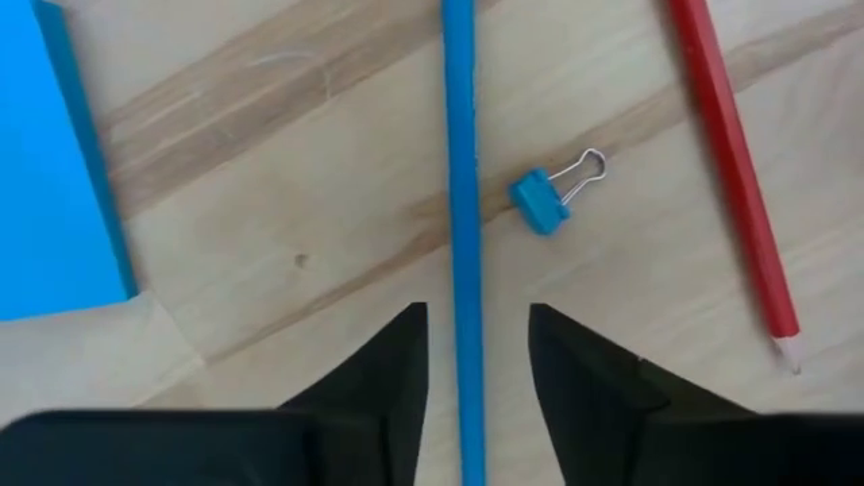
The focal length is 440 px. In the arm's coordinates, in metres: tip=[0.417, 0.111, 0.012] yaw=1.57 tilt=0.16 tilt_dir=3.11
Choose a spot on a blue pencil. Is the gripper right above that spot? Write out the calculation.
Blue pencil: at (462, 203)
Going straight down, the gripper lands at: (473, 306)
Offset right in the picture ≈ -0.003 m
Offset up in the picture ≈ 0.029 m
Picture right, in the arm's axes = (cos(yaw), sin(yaw)) = (cos(1.57), sin(1.57)) = (0.001, 1.000)
Picture up, in the arm's axes = (-sin(yaw), cos(yaw)) = (-1.000, 0.001)
Move = offset right × picture right + offset up × picture up = -0.003 × (0.001, 1.000) + 0.029 × (-1.000, 0.001) = (-0.029, -0.003) m
Goal = tip + move = (0.417, 0.111) + (-0.029, -0.003) = (0.388, 0.108) m
Length of the move = √((-0.029)² + (-0.003)²) = 0.029 m
Lined up (within 0.02 m)? 0.029 ≥ 0.02, so no
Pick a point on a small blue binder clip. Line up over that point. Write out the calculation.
Small blue binder clip: at (547, 197)
Going straight down, the gripper lands at: (473, 306)
Offset right in the picture ≈ 0.018 m
Offset up in the picture ≈ 0.030 m
Picture right, in the arm's axes = (cos(yaw), sin(yaw)) = (cos(1.57), sin(1.57)) = (0.001, 1.000)
Picture up, in the arm's axes = (-sin(yaw), cos(yaw)) = (-1.000, 0.001)
Move = offset right × picture right + offset up × picture up = 0.018 × (0.001, 1.000) + 0.030 × (-1.000, 0.001) = (-0.030, 0.018) m
Goal = tip + move = (0.417, 0.111) + (-0.030, 0.018) = (0.387, 0.129) m
Length of the move = √((-0.030)² + 0.018²) = 0.035 m
Lined up before the move (within 0.02 m)? 0.035 ≥ 0.02, so no
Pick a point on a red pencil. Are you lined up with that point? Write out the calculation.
Red pencil: at (729, 177)
Going straight down, the gripper lands at: (473, 306)
Offset right in the picture ≈ 0.066 m
Offset up in the picture ≈ 0.036 m
Picture right, in the arm's axes = (cos(yaw), sin(yaw)) = (cos(1.57), sin(1.57)) = (0.001, 1.000)
Picture up, in the arm's axes = (-sin(yaw), cos(yaw)) = (-1.000, 0.001)
Move = offset right × picture right + offset up × picture up = 0.066 × (0.001, 1.000) + 0.036 × (-1.000, 0.001) = (-0.036, 0.066) m
Goal = tip + move = (0.417, 0.111) + (-0.036, 0.066) = (0.381, 0.177) m
Length of the move = √((-0.036)² + 0.066²) = 0.075 m
Lined up (within 0.02 m)? 0.075 ≥ 0.02, so no
